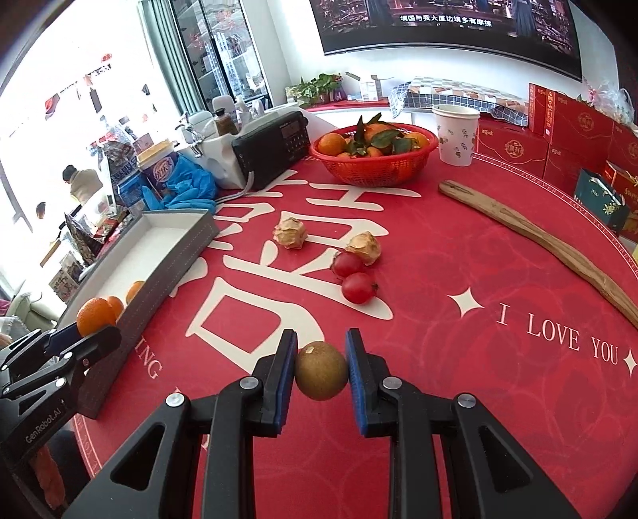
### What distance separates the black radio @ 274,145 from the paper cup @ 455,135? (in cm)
27.0

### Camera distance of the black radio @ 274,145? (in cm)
34.4

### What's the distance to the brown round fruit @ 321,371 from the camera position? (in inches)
3.7

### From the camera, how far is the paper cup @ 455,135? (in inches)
10.3

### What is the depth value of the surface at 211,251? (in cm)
27.3

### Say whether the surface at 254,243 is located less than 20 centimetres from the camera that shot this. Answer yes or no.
No

